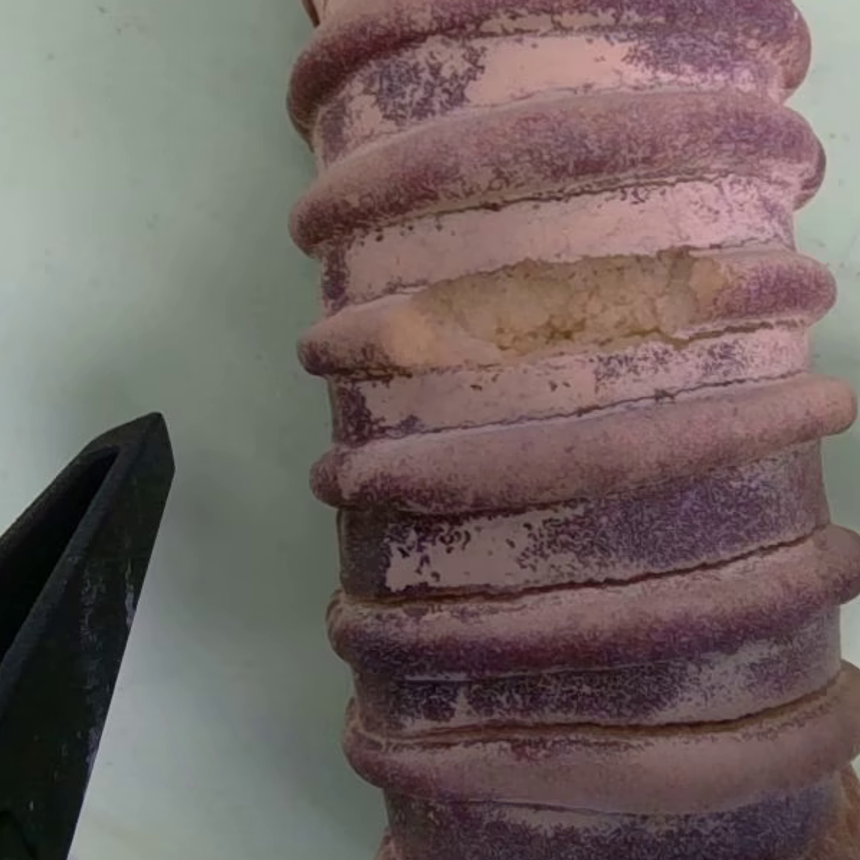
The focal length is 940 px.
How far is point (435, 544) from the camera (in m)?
0.11
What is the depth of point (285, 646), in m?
0.15
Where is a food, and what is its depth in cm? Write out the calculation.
Position in the image: (611, 719)
Edge pixels: (315, 491), (817, 446)
Apparent size = √((817 − 315)² + (491 − 446)²) = 504 px
Actual size ≈ 6.0 cm
Depth = focal length × actual size ÷ apparent size = 940 × 6.0 ÷ 504 = 11.2 cm
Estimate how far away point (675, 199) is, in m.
0.10
